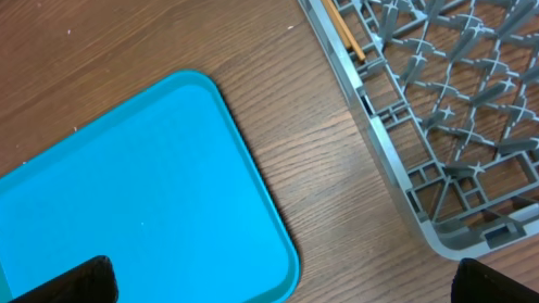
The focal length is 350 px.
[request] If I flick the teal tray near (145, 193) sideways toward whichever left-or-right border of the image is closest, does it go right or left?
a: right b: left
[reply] b
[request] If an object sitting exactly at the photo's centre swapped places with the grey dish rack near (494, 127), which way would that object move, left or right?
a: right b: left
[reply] a
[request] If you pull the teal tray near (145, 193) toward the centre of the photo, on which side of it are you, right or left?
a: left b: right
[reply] b
